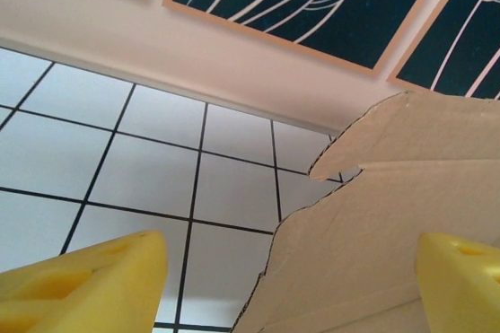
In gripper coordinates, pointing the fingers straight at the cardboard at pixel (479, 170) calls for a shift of 0.112 m to the right and 0.047 m down.
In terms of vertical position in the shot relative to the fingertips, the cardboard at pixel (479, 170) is further up.
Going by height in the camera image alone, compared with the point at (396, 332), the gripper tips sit higher.
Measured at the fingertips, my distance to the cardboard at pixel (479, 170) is 0.161 m.
